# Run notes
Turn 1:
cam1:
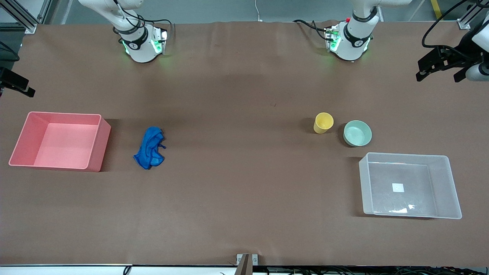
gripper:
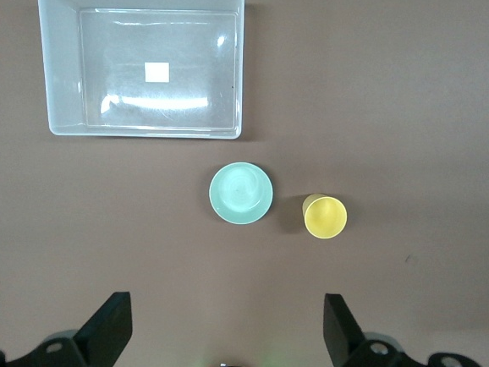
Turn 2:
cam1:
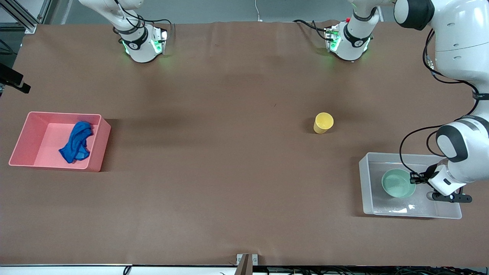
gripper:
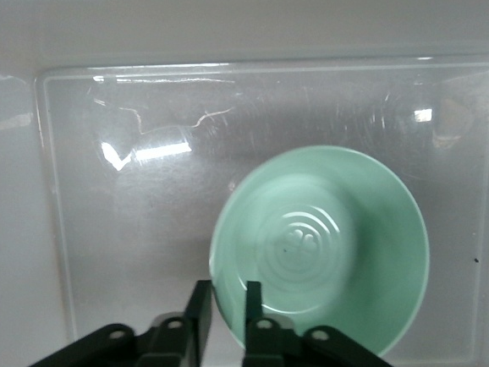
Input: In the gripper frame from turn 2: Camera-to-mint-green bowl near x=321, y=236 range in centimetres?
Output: 21 cm.
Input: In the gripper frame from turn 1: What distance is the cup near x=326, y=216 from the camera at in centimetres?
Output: 63 cm.
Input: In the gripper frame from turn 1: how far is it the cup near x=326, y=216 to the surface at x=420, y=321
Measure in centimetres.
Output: 34 cm.
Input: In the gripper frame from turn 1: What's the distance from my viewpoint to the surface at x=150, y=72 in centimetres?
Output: 62 cm.
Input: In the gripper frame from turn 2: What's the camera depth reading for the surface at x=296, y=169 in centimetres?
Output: 19 cm.
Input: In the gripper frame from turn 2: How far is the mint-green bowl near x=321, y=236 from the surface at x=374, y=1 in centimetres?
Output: 15 cm.
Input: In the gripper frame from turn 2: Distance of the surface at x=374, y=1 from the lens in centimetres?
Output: 20 cm.
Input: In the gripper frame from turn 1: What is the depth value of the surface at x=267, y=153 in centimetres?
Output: 65 cm.
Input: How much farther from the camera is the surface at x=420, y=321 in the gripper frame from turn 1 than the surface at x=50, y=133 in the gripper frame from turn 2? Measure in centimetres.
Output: 49 cm.
